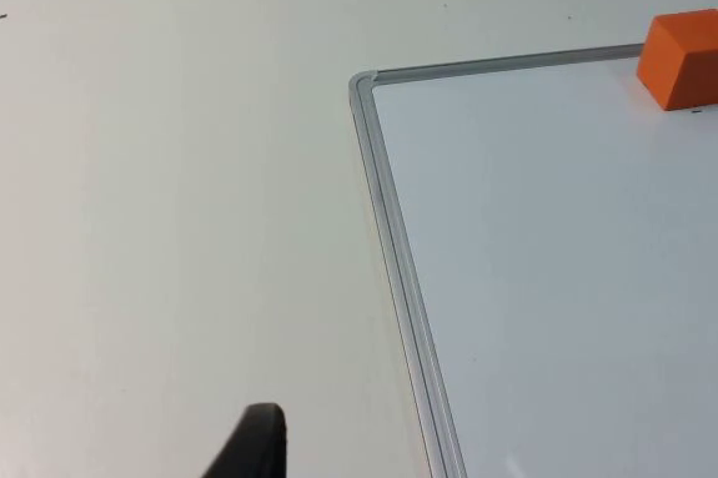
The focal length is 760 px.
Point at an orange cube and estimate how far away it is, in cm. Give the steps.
Location: (677, 70)
Edges: (677, 14), (677, 107)
Apparent size = 107 − 14 = 93 px
Actual size ≈ 6.7 cm
Depth = focal length × actual size / apparent size = 760 × 6.7 / 93 = 54.8 cm
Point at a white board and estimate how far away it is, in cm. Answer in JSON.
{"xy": [558, 199], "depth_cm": 51.6}
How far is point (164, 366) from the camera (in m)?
0.442
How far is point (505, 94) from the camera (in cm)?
59.2
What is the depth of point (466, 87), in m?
0.600
